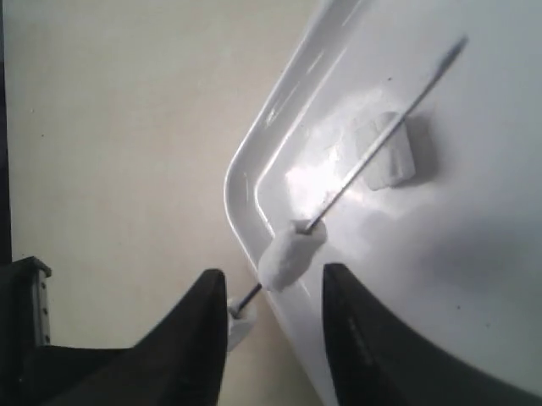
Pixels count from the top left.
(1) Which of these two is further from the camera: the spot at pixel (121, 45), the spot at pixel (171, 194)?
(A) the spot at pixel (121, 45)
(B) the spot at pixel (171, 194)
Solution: A
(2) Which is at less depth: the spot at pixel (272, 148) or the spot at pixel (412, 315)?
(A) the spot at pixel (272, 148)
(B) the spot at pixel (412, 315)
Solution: B
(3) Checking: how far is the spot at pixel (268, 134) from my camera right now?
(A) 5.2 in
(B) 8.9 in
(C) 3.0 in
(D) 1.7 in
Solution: B
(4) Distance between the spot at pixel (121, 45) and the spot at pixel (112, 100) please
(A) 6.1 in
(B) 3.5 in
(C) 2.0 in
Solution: C
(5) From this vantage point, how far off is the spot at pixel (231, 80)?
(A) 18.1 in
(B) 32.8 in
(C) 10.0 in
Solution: C
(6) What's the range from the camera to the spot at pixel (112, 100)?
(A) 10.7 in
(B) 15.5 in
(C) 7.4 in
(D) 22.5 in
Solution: B
